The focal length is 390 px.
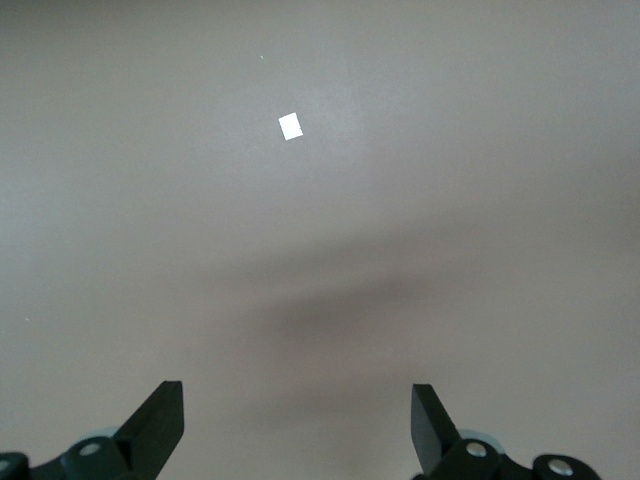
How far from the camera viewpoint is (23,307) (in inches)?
21.95

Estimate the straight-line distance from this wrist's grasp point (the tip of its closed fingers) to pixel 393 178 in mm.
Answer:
395

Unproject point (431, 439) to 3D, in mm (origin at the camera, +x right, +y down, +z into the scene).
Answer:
(34, 62, 121)

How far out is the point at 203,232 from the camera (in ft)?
1.74

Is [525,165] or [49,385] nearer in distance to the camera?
[525,165]

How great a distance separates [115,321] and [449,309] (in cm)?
48.1

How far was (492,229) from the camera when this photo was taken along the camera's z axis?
525mm

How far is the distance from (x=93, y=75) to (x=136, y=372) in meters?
0.42

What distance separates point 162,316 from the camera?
557 millimetres

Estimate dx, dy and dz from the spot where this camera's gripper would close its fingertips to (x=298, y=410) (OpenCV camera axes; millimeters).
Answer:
(-27, 189, 420)

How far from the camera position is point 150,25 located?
0.47 m

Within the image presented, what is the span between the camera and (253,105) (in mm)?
494

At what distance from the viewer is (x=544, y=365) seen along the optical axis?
1.855 ft

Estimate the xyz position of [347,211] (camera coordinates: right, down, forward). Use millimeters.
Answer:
(33, -44, 524)

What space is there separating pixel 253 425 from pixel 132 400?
18.8cm

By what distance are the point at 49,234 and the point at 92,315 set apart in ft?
0.42

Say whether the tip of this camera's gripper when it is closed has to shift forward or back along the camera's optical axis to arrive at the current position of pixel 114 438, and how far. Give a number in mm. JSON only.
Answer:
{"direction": "back", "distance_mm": 50}

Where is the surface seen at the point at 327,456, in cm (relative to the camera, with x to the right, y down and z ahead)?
(0.7, 33.1, 60.1)

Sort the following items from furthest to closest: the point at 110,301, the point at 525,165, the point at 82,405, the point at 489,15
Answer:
the point at 82,405, the point at 110,301, the point at 525,165, the point at 489,15

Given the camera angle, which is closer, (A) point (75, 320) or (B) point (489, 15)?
(B) point (489, 15)

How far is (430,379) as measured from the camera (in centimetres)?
57.0

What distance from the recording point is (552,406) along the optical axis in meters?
0.58

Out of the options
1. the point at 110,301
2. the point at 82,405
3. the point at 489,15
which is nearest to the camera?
the point at 489,15

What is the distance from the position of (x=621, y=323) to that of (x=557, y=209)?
198 mm

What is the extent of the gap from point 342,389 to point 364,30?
1.609 ft

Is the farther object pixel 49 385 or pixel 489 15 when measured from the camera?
pixel 49 385

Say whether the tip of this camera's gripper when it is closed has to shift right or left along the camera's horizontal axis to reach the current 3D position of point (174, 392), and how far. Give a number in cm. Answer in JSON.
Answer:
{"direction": "left", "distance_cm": 4.5}
